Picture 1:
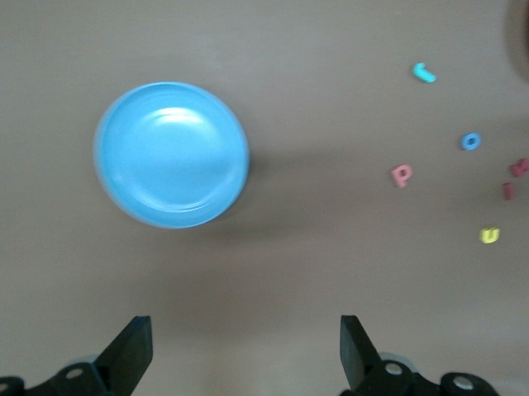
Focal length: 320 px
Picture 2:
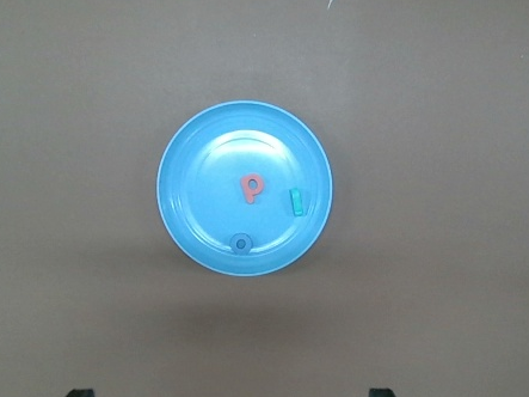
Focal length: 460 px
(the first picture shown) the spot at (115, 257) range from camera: 19 inches
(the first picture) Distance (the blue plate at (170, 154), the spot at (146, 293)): 9 inches
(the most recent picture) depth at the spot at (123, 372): 22 inches
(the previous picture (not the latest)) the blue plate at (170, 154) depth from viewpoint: 18 inches
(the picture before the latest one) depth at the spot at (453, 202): 20 inches
